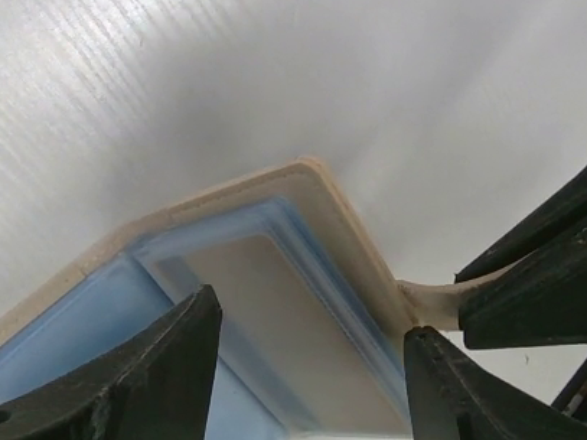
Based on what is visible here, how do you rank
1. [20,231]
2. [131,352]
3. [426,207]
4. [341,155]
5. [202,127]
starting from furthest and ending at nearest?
[426,207] → [341,155] → [202,127] → [20,231] → [131,352]

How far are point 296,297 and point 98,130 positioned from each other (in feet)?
0.270

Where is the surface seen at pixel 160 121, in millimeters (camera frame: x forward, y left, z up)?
(190, 43, 31)

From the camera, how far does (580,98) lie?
28.6 centimetres

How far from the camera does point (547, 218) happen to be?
0.119m

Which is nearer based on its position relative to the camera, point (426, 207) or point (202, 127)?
point (202, 127)

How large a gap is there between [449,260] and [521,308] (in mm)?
130

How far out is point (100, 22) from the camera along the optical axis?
0.181 metres

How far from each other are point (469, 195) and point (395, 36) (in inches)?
3.02

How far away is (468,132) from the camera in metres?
0.252

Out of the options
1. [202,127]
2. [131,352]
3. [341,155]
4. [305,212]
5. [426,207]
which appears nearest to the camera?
[131,352]

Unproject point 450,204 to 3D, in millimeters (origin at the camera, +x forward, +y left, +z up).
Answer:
(249, -70, 7)

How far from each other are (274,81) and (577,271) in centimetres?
13.1

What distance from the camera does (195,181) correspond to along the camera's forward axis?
7.70 inches

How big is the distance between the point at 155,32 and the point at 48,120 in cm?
4.4

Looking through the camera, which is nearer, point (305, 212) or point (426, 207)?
point (305, 212)

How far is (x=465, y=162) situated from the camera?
252mm

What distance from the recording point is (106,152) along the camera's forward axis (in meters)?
0.183

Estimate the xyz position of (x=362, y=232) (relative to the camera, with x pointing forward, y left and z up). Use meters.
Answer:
(0.138, -0.017, -0.003)

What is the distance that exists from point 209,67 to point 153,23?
0.021 meters

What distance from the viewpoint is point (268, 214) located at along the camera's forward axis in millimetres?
140

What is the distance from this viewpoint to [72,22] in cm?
17.8
